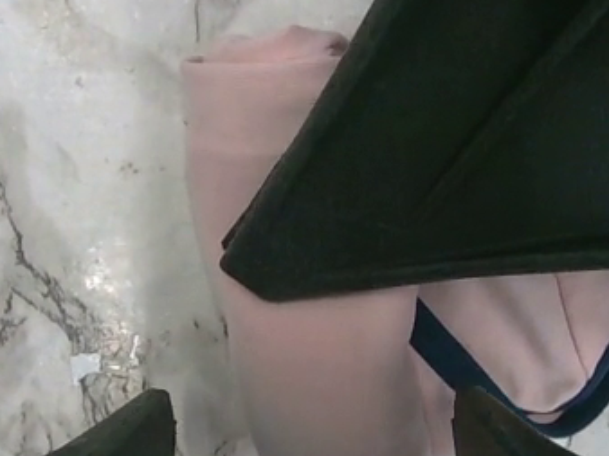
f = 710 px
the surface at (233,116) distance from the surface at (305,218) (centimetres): 3
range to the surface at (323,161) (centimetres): 11
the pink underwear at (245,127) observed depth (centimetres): 13
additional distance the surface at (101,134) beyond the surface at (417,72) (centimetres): 5
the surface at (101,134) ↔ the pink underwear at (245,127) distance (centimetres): 4
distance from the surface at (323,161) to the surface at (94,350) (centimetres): 8
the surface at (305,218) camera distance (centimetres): 12
